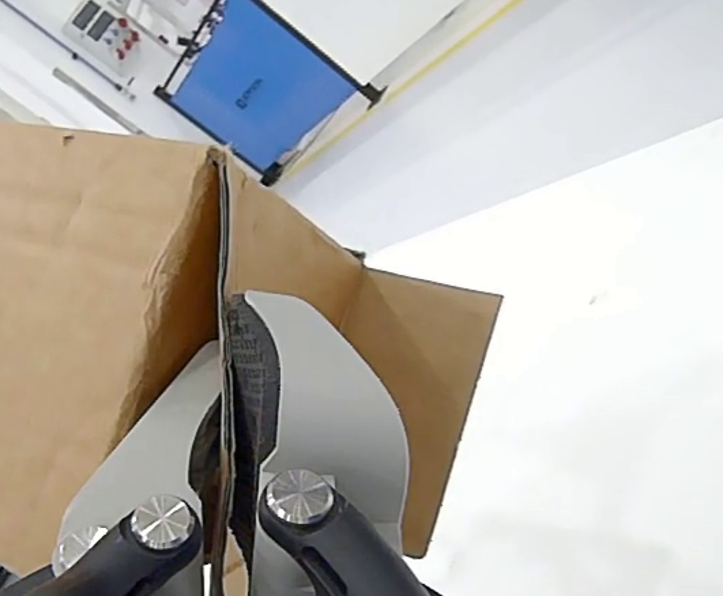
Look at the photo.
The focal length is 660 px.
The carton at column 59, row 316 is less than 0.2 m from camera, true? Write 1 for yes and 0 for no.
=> 1
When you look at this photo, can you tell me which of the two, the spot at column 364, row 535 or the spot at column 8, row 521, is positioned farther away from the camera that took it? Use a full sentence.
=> Given the spot at column 364, row 535 and the spot at column 8, row 521, the farther one from the lens is the spot at column 8, row 521.
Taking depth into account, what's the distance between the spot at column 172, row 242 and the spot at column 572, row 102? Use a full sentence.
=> The spot at column 172, row 242 and the spot at column 572, row 102 sit about 2.217 m from each other.
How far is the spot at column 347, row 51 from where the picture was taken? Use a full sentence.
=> The spot at column 347, row 51 is at a depth of 3.737 m.
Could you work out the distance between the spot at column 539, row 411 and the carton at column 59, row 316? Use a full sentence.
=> Between the spot at column 539, row 411 and the carton at column 59, row 316, the distance is 0.356 m.
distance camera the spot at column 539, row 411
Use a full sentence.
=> Relative to the camera, the spot at column 539, row 411 sits at a depth of 0.430 m.
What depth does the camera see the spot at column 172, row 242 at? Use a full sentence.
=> From where the picture was taken, the spot at column 172, row 242 is about 0.119 m away.
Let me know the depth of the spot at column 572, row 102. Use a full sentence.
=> The distance between the camera and the spot at column 572, row 102 comes out to 2.160 m.
